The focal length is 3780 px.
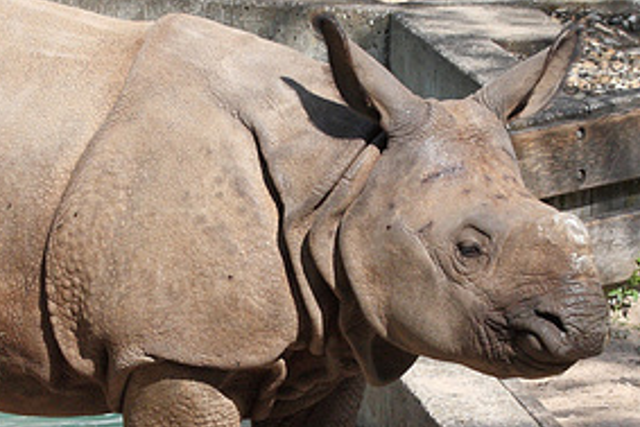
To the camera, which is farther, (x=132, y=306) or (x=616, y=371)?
(x=616, y=371)

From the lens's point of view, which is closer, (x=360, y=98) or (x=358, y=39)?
(x=360, y=98)

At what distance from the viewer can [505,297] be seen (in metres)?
8.78

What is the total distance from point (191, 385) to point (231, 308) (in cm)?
31

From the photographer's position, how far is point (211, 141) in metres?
9.41

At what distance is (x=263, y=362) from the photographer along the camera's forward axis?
938 cm

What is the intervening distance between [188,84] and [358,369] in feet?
2.79

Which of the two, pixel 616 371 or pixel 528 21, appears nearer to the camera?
pixel 616 371

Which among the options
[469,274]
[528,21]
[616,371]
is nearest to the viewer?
[469,274]

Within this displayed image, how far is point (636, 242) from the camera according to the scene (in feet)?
56.9

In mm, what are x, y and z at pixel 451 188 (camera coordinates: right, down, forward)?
(314, -59, 9045)

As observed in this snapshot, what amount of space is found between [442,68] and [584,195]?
1.04 meters

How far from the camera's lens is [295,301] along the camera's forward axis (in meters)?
9.35

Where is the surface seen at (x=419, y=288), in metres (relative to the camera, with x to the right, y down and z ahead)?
(0.24, 0.18, 8.97)

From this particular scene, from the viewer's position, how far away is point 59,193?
9.62 meters

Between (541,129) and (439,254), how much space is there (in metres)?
7.57

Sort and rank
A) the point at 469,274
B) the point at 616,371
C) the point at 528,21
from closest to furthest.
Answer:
the point at 469,274 → the point at 616,371 → the point at 528,21

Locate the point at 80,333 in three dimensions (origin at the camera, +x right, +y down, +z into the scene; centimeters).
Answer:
(-61, 31, 965)

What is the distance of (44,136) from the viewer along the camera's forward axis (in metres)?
9.74

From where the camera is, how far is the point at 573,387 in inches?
638

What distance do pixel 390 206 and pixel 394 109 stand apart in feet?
0.85

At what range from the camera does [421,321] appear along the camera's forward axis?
9.00 meters

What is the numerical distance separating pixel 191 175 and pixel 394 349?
688 millimetres
